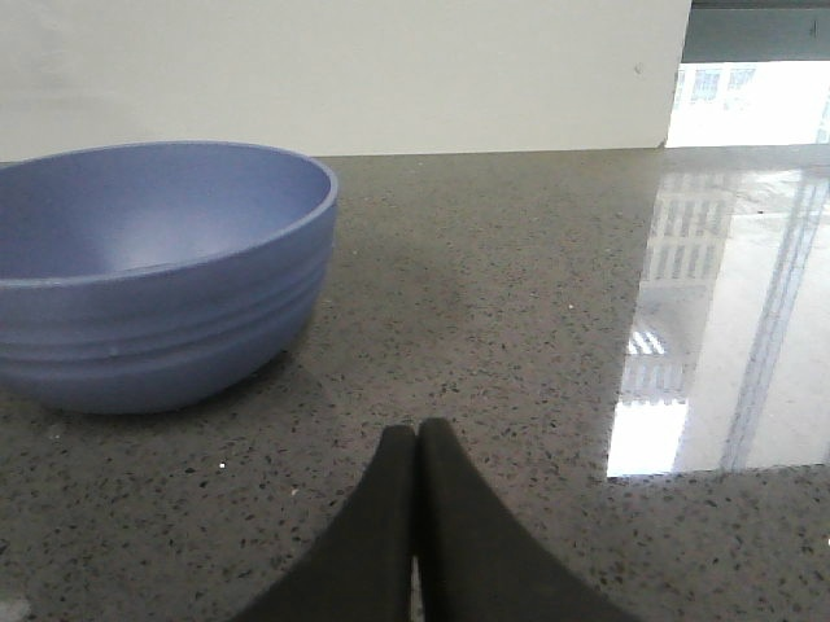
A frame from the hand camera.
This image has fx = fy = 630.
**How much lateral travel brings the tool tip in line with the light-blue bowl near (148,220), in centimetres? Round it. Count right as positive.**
-13

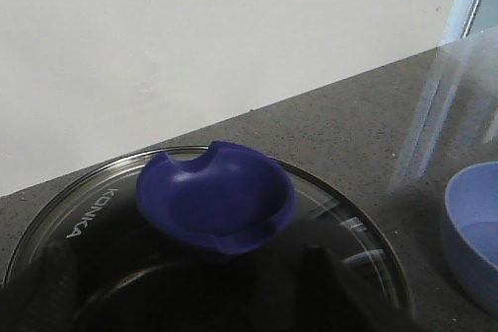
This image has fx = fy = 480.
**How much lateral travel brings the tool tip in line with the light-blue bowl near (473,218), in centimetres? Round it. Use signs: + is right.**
25

